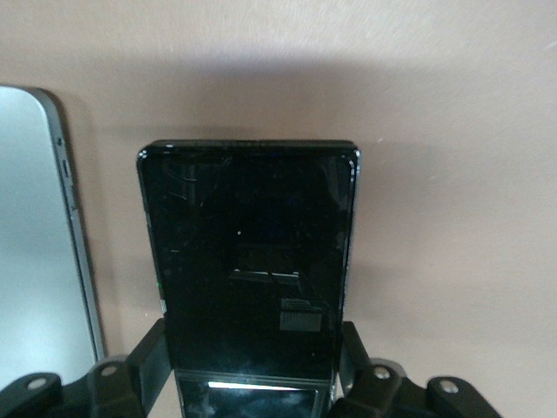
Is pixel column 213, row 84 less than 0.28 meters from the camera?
yes
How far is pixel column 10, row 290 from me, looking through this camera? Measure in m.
approximately 0.18 meters
